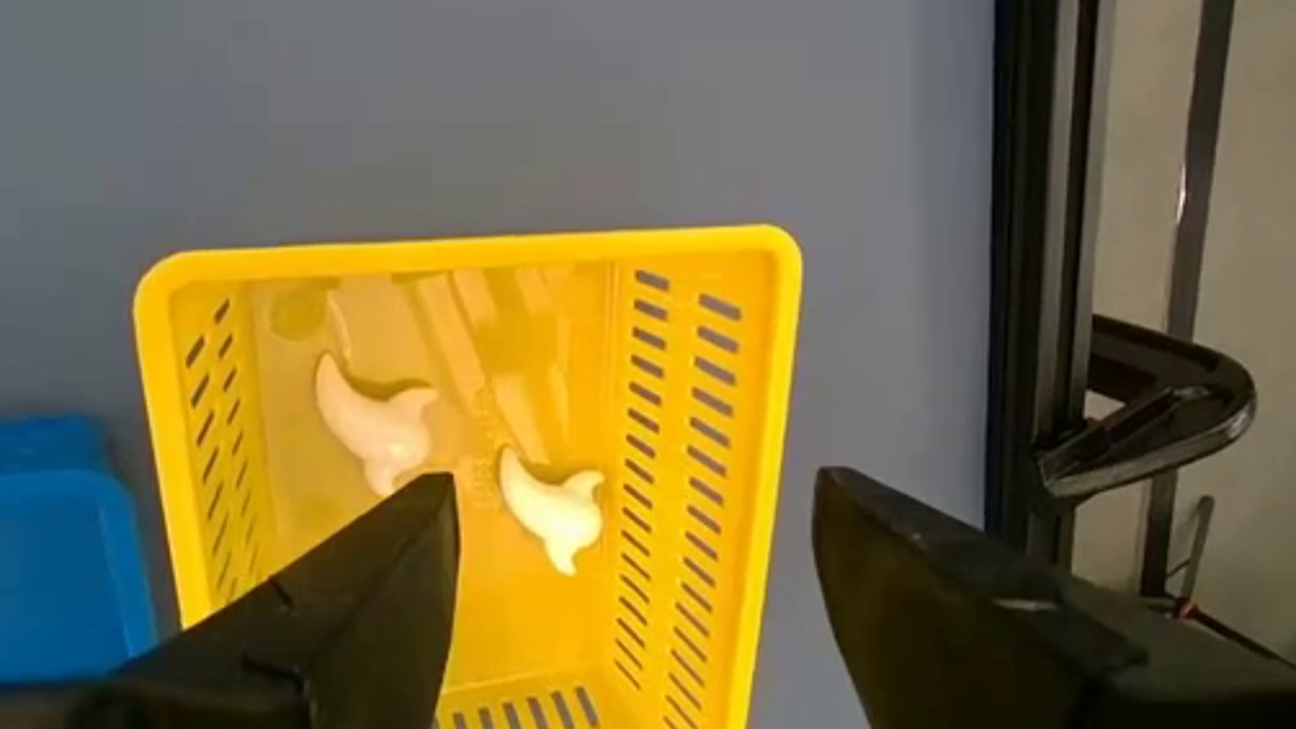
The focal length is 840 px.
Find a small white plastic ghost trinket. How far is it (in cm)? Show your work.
Pixel: (382, 431)
Opposite edges: (320, 413), (430, 450)
Apparent span = √((430 - 320)² + (450 - 413)²) = 116 px
Physical span ≈ 2.6 cm
Depth = focal length · physical span / apparent span = 840 · 2.6 / 116 = 18.8 cm
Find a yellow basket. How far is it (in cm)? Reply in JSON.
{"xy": [593, 341], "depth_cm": 20.9}
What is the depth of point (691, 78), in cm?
19.7
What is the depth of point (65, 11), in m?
0.153
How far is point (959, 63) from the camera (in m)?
0.219
